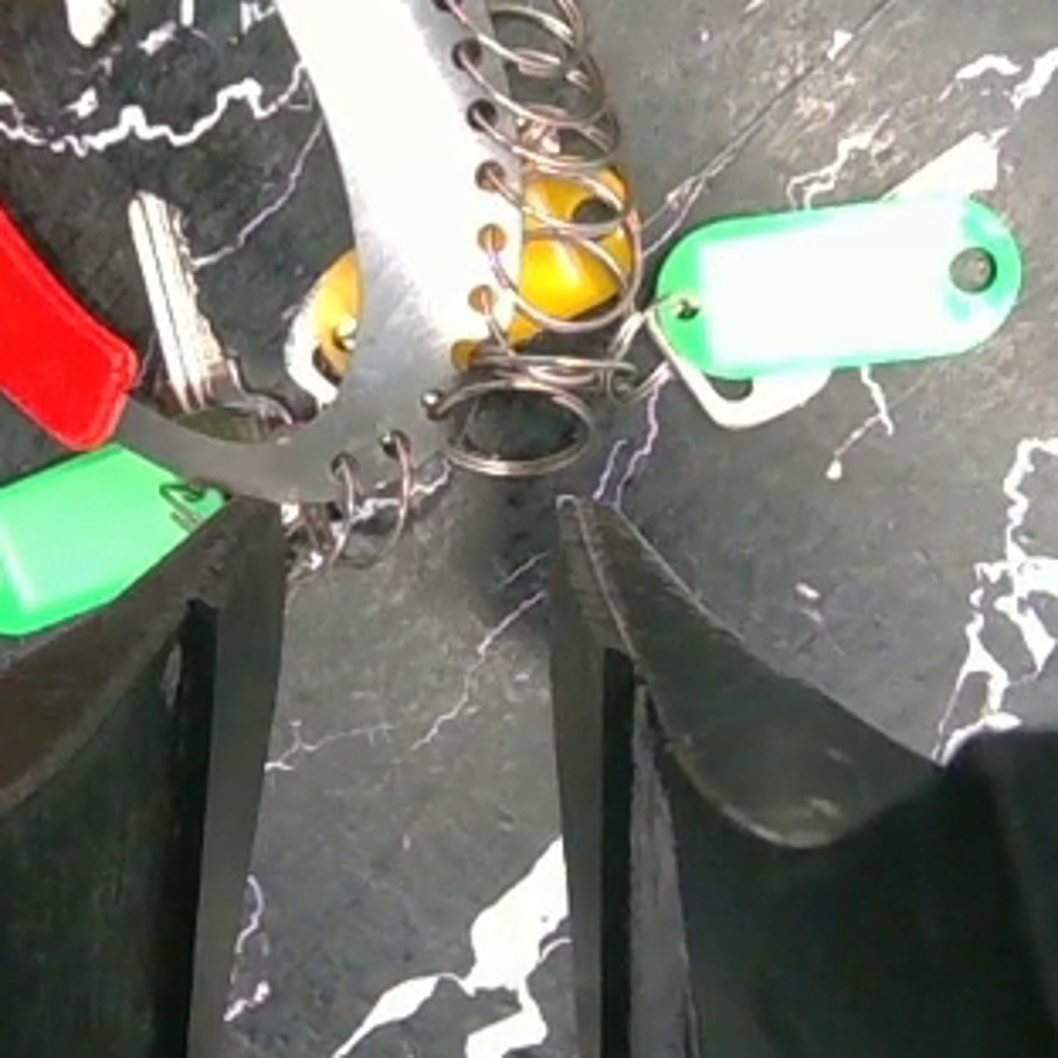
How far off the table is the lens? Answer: 21.0 centimeters.
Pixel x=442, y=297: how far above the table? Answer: 1.6 centimeters.
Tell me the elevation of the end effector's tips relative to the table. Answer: 6.6 centimeters.
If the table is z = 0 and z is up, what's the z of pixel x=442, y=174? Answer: 1.7 centimeters.
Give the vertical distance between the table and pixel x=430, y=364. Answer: 1.5 centimeters.
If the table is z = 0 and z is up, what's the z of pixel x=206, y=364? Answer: 0.0 centimeters.
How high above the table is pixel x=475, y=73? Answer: 1.6 centimeters.
